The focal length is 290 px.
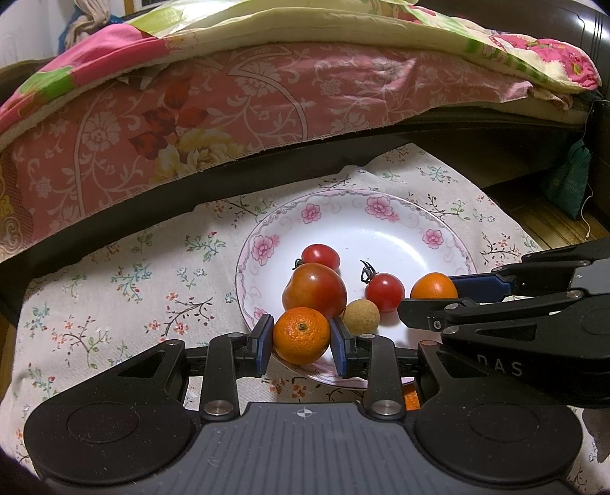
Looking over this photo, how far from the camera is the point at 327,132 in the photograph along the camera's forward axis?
0.29 meters

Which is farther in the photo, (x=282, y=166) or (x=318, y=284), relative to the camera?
(x=282, y=166)

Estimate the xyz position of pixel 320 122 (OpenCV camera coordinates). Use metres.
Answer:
(0.017, -0.147, 0.287)

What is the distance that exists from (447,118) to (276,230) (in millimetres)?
331

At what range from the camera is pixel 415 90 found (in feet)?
1.00

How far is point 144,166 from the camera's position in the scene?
0.23 metres

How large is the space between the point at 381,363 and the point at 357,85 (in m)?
0.30

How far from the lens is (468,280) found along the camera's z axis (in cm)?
16.0

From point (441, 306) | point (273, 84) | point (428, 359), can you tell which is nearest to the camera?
point (428, 359)

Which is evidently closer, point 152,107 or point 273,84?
point 152,107

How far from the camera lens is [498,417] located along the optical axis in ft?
0.15

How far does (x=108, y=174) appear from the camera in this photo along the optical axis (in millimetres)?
224

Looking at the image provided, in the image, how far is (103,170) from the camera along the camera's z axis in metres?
0.22

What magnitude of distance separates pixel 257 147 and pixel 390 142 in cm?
17.6

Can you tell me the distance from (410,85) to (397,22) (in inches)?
3.61

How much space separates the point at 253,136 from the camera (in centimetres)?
26.7

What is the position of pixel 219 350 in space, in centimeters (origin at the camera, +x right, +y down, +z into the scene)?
(-3.0, 3.3, 9.4)

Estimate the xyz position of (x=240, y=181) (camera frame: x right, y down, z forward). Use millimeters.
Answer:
(-70, -83, 297)

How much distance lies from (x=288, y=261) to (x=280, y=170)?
4.90 inches

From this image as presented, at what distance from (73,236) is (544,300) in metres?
0.39

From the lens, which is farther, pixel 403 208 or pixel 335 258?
pixel 403 208

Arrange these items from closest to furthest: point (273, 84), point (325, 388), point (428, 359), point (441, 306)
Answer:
point (428, 359)
point (441, 306)
point (325, 388)
point (273, 84)

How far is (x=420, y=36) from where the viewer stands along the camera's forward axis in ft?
0.90
